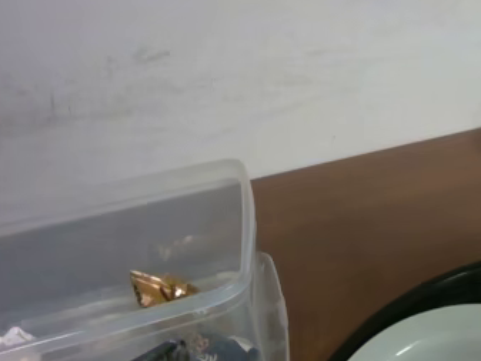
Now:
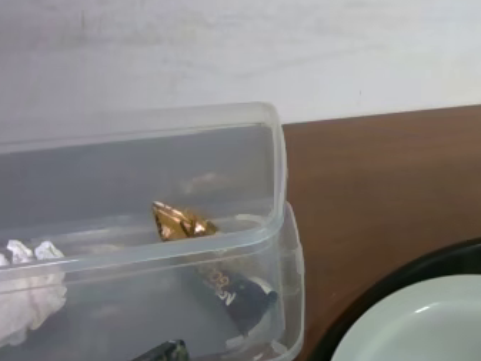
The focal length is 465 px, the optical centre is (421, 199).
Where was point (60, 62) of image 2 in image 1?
[33, 143]
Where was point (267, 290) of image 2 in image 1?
[247, 347]
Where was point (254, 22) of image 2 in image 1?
[222, 82]
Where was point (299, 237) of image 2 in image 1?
[280, 289]
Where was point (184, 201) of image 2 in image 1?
[163, 267]
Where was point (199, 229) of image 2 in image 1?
[179, 292]
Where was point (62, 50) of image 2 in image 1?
[34, 132]
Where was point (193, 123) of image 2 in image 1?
[164, 188]
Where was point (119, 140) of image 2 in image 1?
[91, 214]
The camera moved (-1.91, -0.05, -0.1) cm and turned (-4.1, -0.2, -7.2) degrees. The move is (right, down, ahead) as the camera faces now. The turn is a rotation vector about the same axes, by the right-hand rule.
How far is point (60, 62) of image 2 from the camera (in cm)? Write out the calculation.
Match in image 1: (33, 143)
Lens distortion: too large to triangulate
Depth by eye ≈ 49.5 cm
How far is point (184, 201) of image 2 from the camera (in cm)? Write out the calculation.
Match in image 1: (163, 267)
Lens distortion: small
Corrected for the turn = (163, 267) rotated by (4.1, 0.2, 7.2) degrees = (162, 201)
Shift in x = 162 - 184 = -22 px
Pixels from centre = 162 - 421 = -259 px
Depth = (focal length * move right - pixels from centre * move ahead) / shift = (465 * (-1.91) - (-259) * (-0.1)) / (-22) = (-888.15 - 25.9) / (-22) = -914.05 / (-22) = 41.5 cm
